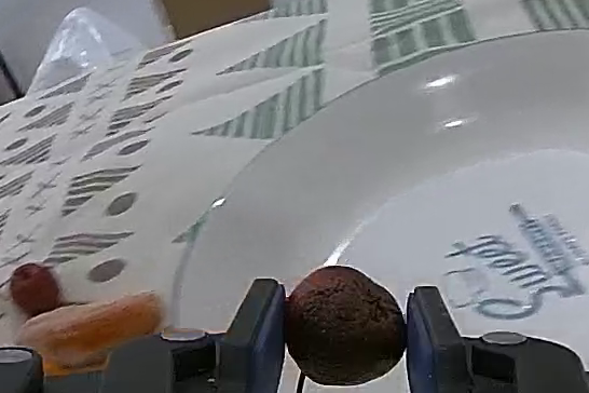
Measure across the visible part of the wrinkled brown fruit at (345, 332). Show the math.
Actual span ≈ 1.9 cm
Edge pixels: (345, 267), (345, 385)
Span in the image = 385 - 267 = 118 px
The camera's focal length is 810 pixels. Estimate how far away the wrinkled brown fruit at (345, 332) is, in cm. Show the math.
Depth = focal length * actual span / span in the image = 810 * 1.9 / 118 = 13.0 cm
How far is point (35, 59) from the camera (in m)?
1.951
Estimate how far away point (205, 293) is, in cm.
26.0
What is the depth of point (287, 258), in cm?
28.9
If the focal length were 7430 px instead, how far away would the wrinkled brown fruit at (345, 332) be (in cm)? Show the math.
Depth = focal length * actual span / span in the image = 7430 * 1.9 / 118 = 119.6 cm
